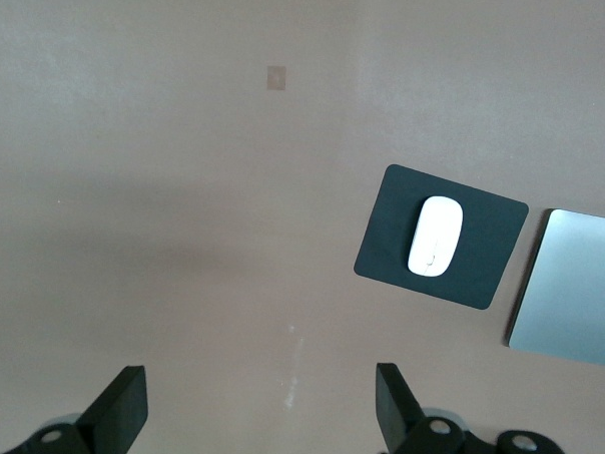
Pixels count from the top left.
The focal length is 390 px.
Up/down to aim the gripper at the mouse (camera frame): Up.
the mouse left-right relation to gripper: Right.
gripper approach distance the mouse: 36 cm.
